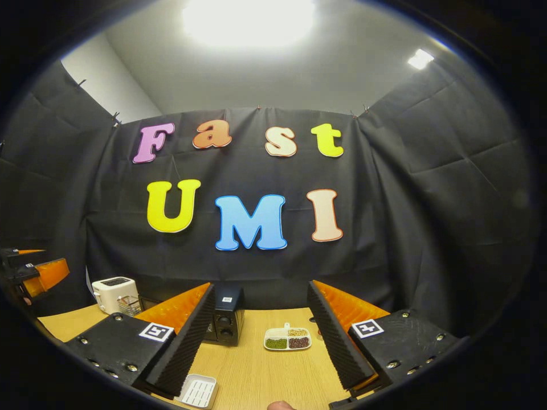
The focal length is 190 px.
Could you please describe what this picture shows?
A fisheye view shows a gripper with black and orange fingers over a table holding a divided dish, a black box-shaped item and a white appliance, in front of a black cloth with colourful letters spelling "Fast UMI".

Report the point-to-point distance between the spot @ (224, 324) and the spot at (296, 322). In mm, please.
Close to 321 millimetres.

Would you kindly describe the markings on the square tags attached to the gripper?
The tags have black-and-white blocky patterns, like those of fiducial markers.

Guess how far the spot @ (224, 324) is from the lens. In mm, please.
I'd estimate 403 millimetres.

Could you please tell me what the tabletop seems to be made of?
The tabletop seems to be made of light-coloured wood or a wood-look material.

